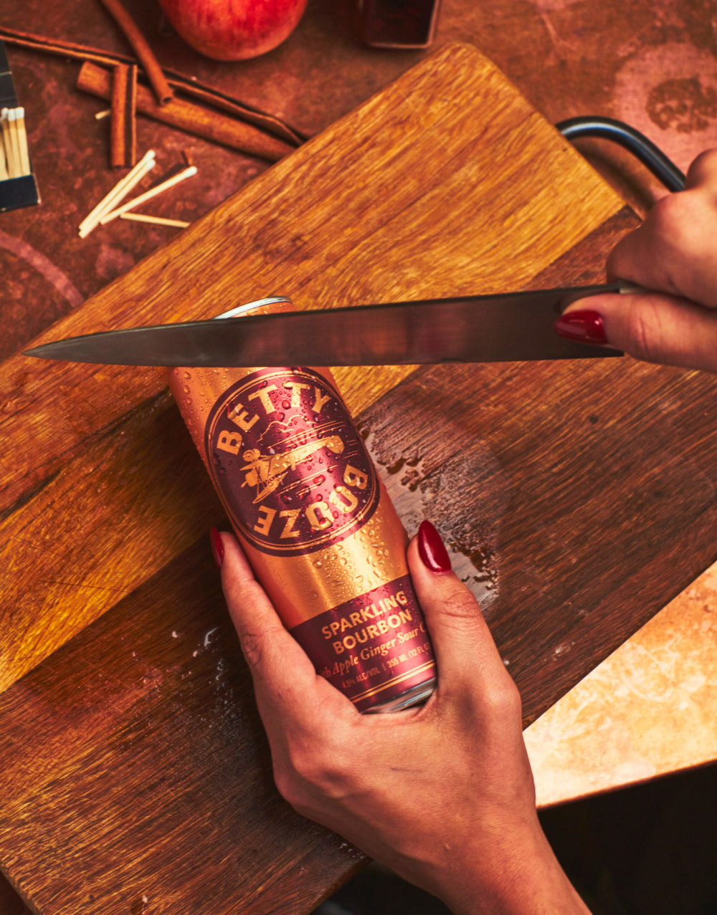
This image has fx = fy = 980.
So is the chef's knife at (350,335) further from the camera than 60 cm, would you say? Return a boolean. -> false
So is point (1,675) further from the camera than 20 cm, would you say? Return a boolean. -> true
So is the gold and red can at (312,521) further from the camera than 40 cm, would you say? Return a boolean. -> false
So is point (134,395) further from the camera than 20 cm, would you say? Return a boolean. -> true
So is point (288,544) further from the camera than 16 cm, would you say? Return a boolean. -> true
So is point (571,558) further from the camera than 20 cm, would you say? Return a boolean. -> true
